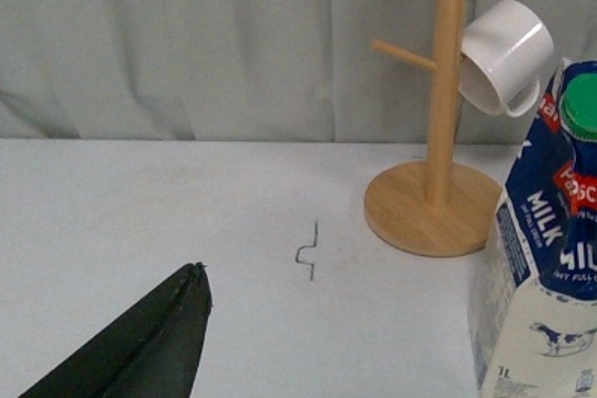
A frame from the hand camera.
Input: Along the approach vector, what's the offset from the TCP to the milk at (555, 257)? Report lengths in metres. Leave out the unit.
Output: 0.160
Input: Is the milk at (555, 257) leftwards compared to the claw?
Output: No.
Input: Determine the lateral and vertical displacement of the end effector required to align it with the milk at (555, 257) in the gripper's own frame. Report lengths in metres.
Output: 0.077 to the right, 0.135 down
